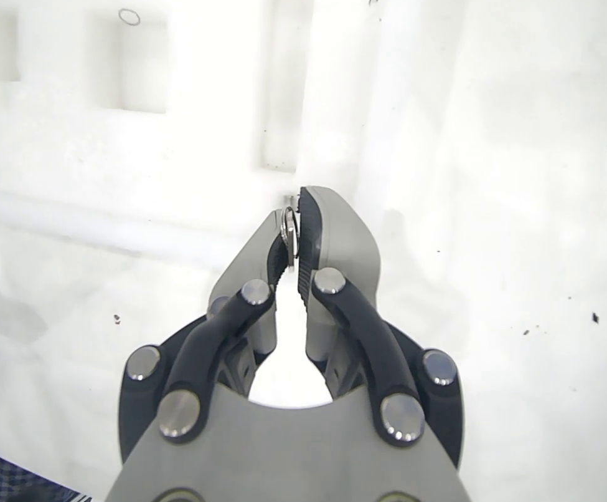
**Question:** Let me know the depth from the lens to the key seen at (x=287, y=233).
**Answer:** Roughly 11.7cm from the viewpoint.

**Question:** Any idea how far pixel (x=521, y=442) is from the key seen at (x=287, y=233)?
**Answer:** roughly 26.9cm

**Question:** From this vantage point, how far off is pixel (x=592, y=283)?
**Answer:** 18.3cm or so.

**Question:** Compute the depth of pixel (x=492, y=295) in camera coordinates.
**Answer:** It's 19.4cm away.

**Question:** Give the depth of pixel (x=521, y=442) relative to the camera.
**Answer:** Roughly 24.1cm.

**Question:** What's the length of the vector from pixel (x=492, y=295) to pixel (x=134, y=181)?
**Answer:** Just about 23.9cm.

